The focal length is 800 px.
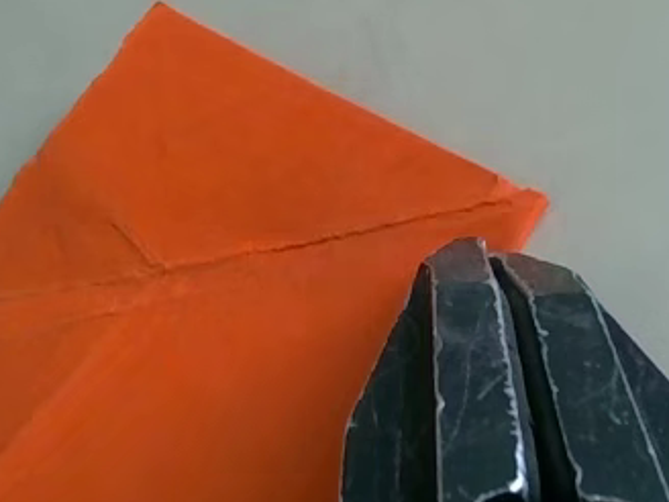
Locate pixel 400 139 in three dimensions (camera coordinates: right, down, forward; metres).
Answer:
(0.010, -0.017, 0.120)

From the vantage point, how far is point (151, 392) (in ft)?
0.366

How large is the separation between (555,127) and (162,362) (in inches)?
2.70

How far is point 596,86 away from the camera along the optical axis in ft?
0.412

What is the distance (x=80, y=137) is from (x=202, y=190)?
0.030 m

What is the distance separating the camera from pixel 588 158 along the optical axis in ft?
0.391

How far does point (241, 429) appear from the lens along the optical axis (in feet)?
0.341

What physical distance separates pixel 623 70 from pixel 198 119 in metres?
0.071

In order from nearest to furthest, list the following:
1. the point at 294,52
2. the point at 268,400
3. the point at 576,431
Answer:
1. the point at 576,431
2. the point at 268,400
3. the point at 294,52

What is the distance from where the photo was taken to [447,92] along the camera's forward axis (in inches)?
5.26

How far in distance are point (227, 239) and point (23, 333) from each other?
33 millimetres

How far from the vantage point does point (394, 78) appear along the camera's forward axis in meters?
0.138

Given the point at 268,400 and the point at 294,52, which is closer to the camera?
the point at 268,400

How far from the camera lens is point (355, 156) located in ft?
0.396

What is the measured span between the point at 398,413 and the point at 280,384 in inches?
1.45

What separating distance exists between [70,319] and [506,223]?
65mm

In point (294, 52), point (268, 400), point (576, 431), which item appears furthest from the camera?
point (294, 52)

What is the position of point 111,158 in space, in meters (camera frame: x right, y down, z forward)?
(-0.037, -0.016, 0.137)

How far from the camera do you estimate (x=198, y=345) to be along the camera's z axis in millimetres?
113

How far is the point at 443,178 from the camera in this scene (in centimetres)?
11.5

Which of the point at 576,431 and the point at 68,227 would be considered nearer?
the point at 576,431

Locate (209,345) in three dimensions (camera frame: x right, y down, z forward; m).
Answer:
(-0.017, 0.013, 0.113)

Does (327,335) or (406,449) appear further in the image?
(327,335)
